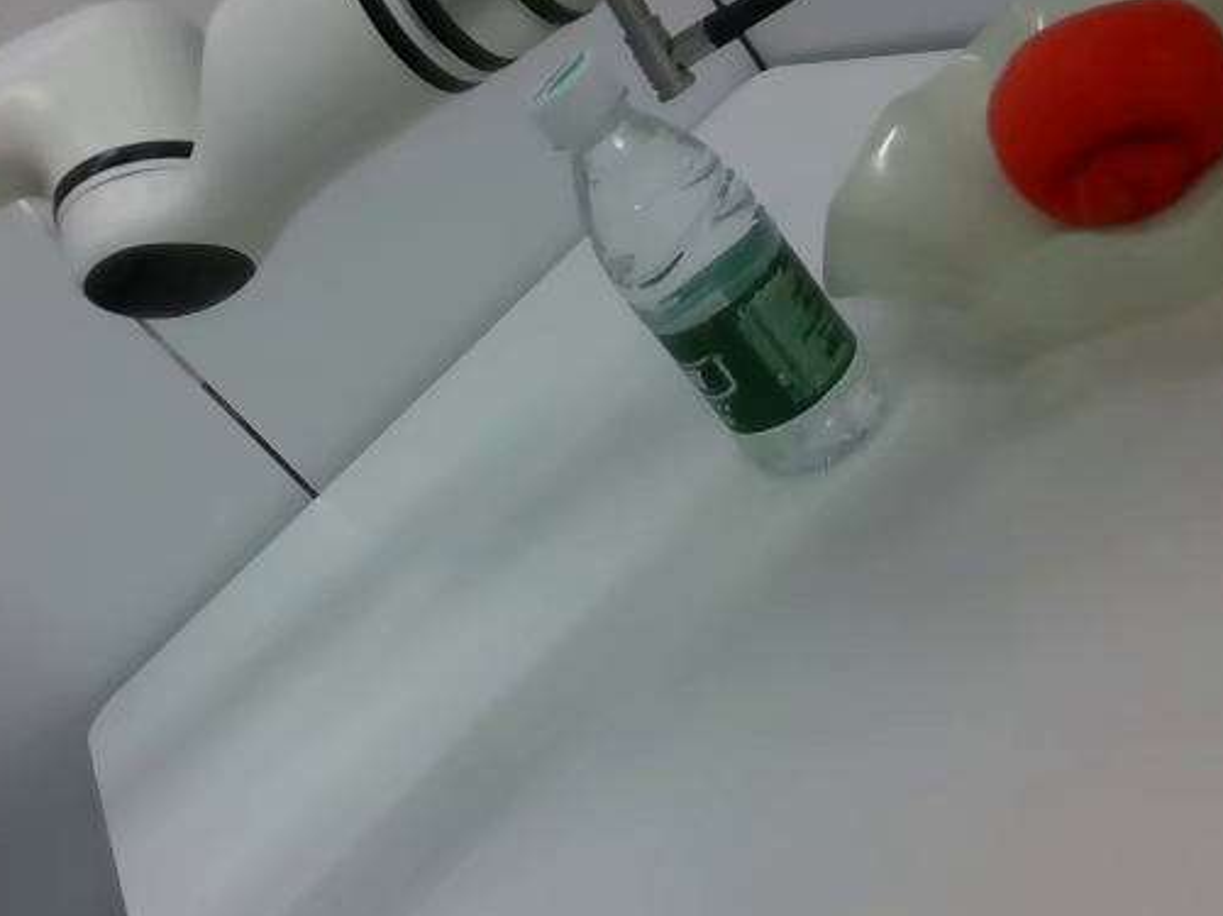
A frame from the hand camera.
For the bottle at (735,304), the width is 60 millimetres.
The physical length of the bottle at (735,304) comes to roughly 181 millimetres.
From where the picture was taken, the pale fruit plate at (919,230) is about 597 millimetres away.
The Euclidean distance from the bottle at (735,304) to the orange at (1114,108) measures 151 millimetres.
